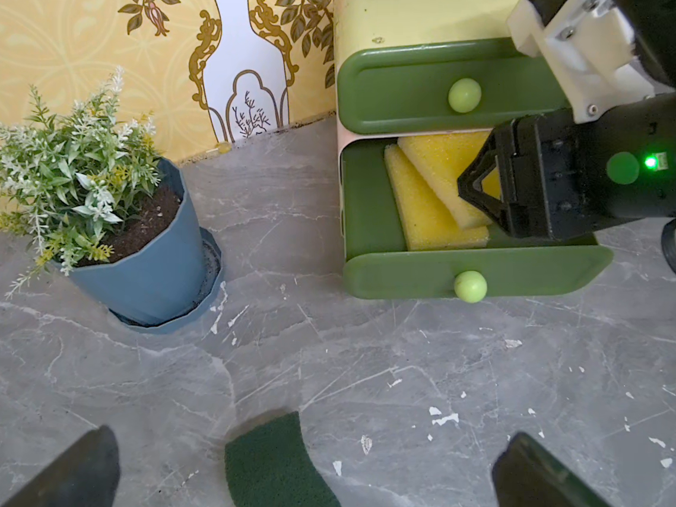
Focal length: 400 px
Query: What's the forward offset of the pale green knob at column 464, row 97 from the fingertips along the tool axis?
Result: 23.4 centimeters
Query: Determine how far the end effector tips are from the yellow sponge at column 432, row 230.
Result: 25.0 centimeters
Query: What's the lateral misalignment of the pale green knob at column 464, row 97 relative to the jaws?
Result: Right by 11.9 centimeters
Query: in gripper-cam coordinates, is the pale green knob at column 464, row 97 an up move or a down move?
Result: Up
